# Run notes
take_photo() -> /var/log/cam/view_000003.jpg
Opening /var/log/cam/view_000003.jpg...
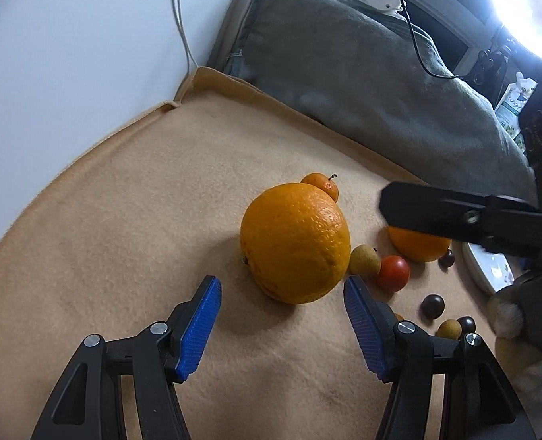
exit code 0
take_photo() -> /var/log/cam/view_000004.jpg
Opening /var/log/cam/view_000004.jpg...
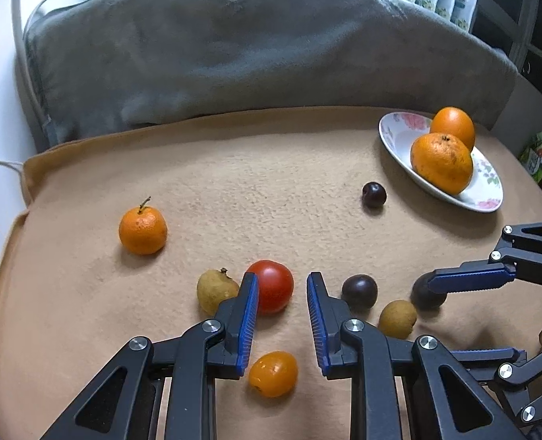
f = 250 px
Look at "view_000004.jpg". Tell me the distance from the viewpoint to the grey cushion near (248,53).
201 mm.
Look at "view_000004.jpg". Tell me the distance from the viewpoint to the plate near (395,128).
258 mm or so.
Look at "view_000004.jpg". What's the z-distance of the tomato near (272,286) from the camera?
The camera is 132 mm from the tomato near (272,286).
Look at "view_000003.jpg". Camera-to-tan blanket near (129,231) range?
138 mm, roughly.
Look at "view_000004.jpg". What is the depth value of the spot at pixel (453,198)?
173 mm, roughly.
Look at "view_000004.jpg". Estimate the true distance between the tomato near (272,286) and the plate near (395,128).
Around 248 mm.
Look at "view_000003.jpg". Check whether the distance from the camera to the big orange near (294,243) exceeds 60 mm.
Yes.
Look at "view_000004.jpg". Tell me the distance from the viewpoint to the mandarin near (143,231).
150 mm or so.
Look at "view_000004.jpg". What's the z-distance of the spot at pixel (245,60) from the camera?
That's 204 mm.
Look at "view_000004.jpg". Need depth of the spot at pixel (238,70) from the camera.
Estimated at 208 mm.
